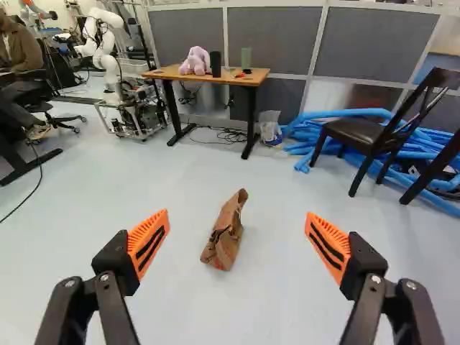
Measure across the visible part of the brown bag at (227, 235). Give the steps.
Physical size ≈ 44.5 cm
Edges: (214, 266), (246, 192)
Size in pixels = √((246 − 214)² + (266 − 192)²) = 81 px
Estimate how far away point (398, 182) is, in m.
1.507
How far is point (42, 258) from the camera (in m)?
0.979
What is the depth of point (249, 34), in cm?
154.4
